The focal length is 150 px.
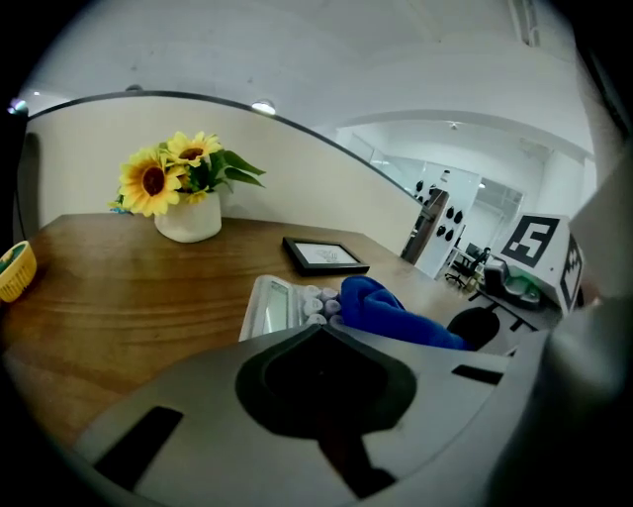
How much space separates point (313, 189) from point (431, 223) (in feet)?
4.80

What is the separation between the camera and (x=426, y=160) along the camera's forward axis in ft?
8.89

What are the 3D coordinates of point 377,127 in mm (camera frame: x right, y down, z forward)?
(1394, -3011, 2843)

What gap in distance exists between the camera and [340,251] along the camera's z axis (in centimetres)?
34.5

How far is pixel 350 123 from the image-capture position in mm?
2226

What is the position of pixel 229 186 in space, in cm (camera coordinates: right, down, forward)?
(-21.4, -15.7, 30.9)

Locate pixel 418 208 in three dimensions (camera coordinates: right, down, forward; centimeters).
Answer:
(66.7, -29.3, 87.3)

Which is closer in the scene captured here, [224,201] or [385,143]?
[224,201]

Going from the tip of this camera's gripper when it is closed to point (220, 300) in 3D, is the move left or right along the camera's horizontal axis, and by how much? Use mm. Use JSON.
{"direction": "left", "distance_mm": 113}

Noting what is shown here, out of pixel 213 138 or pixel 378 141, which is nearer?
pixel 213 138

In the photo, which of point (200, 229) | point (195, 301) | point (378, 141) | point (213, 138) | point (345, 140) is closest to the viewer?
point (195, 301)

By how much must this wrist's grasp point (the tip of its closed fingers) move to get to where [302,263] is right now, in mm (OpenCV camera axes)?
(-35, -35, 123)

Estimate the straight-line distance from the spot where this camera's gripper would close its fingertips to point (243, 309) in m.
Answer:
0.09

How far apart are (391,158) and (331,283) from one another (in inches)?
174.46

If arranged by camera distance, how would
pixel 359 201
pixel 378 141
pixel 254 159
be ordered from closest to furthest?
pixel 254 159, pixel 359 201, pixel 378 141

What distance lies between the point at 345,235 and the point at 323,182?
19.7 centimetres

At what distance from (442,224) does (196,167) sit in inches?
146.91

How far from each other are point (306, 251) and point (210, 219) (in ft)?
0.60

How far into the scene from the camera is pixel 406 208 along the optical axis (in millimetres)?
781

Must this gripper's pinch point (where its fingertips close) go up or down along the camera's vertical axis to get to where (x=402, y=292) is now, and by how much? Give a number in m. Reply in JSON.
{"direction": "down", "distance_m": 0.030}

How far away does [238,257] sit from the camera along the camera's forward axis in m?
0.21

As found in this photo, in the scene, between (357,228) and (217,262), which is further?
(357,228)

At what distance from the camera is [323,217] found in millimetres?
504

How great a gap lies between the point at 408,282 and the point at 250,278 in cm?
34.9

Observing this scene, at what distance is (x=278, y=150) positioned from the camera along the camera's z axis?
328mm

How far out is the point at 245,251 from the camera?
0.773 feet

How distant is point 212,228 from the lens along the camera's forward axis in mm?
228
